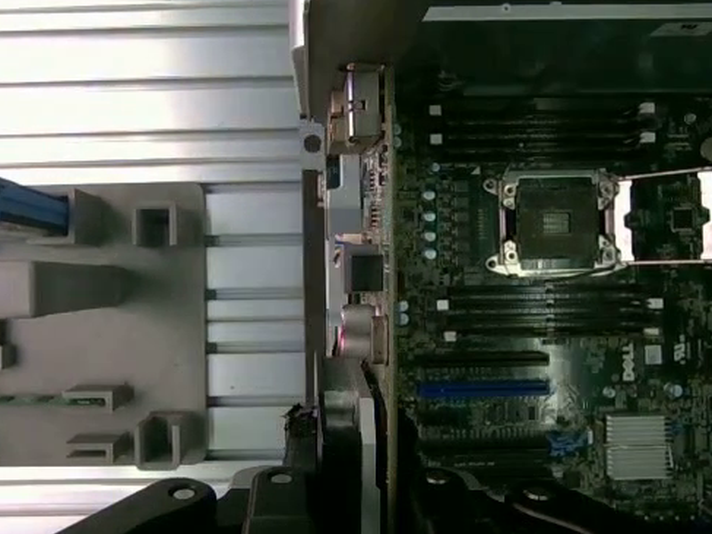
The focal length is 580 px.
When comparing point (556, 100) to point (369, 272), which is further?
point (556, 100)

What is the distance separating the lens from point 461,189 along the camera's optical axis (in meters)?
0.411

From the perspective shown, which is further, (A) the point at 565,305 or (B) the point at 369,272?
(A) the point at 565,305

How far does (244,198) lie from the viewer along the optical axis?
0.428 metres

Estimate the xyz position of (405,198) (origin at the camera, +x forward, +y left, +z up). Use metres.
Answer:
(0.413, -0.035, 0.049)

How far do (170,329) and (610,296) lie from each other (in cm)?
31.9

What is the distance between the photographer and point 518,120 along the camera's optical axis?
0.417 m

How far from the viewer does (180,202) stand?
421mm

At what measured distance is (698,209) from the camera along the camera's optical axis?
0.422m

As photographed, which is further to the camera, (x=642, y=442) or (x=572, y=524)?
(x=642, y=442)

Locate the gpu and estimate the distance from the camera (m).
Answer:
(2, 201), 0.302 m

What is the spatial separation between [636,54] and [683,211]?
13.7 cm

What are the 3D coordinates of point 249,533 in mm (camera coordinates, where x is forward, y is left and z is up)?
(86, 16, -40)

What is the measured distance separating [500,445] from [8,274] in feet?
1.092

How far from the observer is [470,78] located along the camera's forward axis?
0.380 metres

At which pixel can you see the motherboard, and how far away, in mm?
(557, 346), 418 mm

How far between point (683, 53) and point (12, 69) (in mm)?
462

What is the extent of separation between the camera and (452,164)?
415mm

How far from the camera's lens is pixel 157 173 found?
1.395 feet
